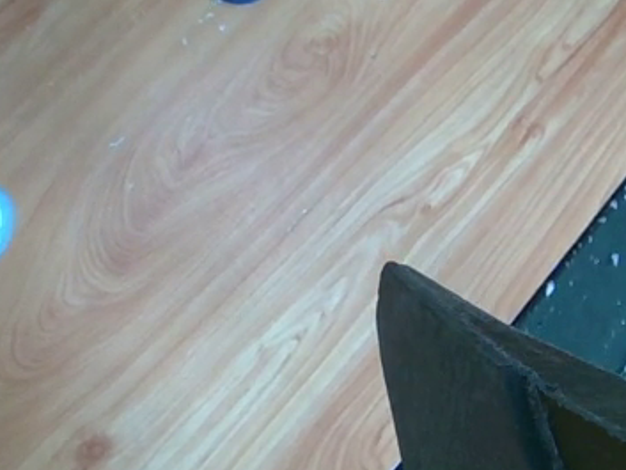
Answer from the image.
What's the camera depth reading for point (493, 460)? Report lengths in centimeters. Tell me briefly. Depth: 10.2 centimeters.
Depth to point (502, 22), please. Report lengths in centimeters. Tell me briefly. 39.1 centimeters or so.
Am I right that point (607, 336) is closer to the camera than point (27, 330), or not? no
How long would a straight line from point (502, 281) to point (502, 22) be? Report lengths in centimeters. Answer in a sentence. That's roughly 12.7 centimeters.
